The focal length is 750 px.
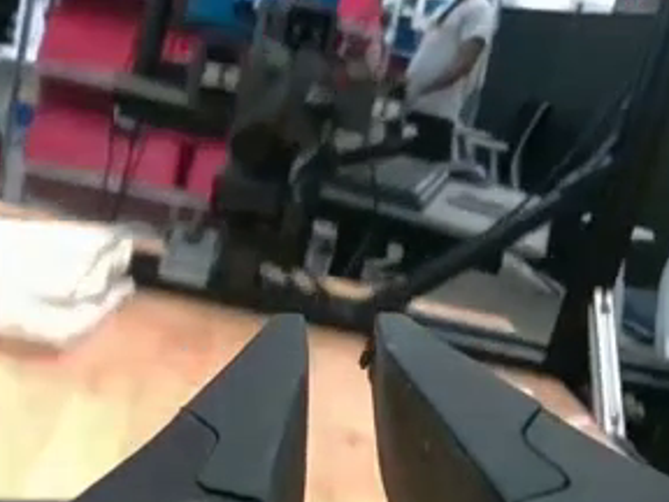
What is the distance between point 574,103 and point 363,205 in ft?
12.391

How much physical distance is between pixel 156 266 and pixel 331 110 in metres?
0.280

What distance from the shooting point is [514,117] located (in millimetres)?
4988

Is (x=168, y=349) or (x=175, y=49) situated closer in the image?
(x=168, y=349)

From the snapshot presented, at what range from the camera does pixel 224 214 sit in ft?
2.525

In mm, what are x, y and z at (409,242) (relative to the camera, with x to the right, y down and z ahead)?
(115, -14, 1196)

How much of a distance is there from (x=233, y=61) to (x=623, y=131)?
0.418 m

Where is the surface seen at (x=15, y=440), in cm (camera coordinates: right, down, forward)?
(-19.9, 11.8, 45.6)

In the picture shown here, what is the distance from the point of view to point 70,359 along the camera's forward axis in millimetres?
572

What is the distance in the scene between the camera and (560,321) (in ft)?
2.719

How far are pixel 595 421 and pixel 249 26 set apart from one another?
1.001 metres

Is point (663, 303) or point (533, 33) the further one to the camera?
point (533, 33)

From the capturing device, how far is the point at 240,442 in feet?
0.219

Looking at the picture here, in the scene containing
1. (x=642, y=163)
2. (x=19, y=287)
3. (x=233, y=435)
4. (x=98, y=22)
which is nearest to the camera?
(x=233, y=435)

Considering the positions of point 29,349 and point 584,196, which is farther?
point 584,196

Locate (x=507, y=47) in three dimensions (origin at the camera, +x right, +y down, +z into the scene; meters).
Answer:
(1.152, -1.370, 5.119)

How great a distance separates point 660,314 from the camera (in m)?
2.595

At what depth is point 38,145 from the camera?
102.36 inches

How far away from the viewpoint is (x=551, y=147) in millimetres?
4691

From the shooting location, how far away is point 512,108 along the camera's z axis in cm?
501.8

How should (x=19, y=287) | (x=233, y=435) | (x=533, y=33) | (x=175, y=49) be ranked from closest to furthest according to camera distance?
1. (x=233, y=435)
2. (x=19, y=287)
3. (x=175, y=49)
4. (x=533, y=33)

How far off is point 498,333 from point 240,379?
820mm

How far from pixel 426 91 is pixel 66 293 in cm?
330.8
